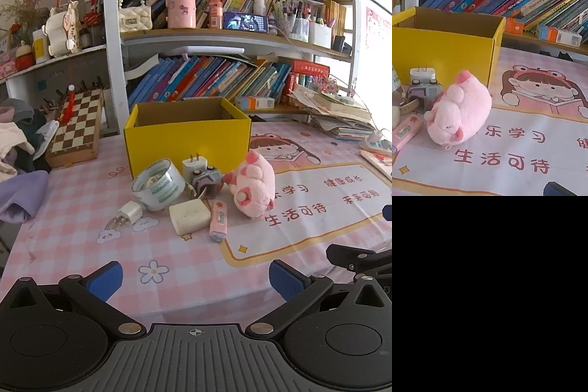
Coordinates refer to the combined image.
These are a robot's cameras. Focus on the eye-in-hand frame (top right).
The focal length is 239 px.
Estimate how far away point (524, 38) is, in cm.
70.0
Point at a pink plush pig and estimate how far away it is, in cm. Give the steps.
Location: (460, 112)
Opposite edges: (435, 142), (482, 84)
Size in pixels = sqrt((482 - 435)**2 + (142 - 84)**2) = 75 px
Physical size ~ 10.6 cm
Distance from the camera = focal length * physical size / size in pixels = 239 * 10.6 / 75 = 33.8 cm
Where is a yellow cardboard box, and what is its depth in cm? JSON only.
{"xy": [438, 49], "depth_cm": 39.5}
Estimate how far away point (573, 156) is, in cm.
34.8
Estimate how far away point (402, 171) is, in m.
0.298
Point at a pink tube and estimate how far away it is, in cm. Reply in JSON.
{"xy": [404, 134], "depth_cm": 32.8}
